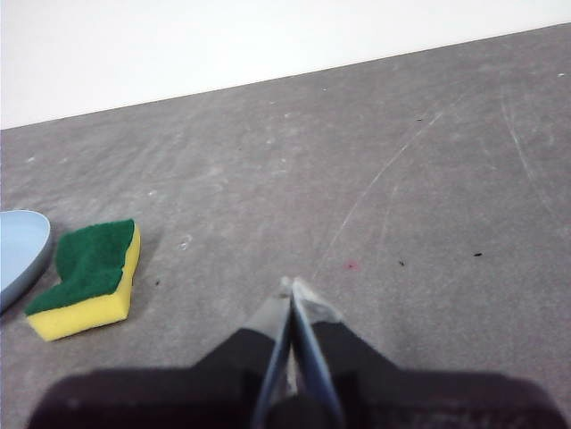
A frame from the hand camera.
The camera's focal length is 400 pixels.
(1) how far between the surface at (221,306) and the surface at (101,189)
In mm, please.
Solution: 296 mm
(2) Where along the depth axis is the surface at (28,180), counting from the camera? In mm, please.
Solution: 576 mm
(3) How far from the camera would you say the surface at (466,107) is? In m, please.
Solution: 0.485 m
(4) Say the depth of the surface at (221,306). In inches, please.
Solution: 11.7 in
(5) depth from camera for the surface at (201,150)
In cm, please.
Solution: 54.4 cm
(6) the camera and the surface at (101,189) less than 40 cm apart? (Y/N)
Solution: N
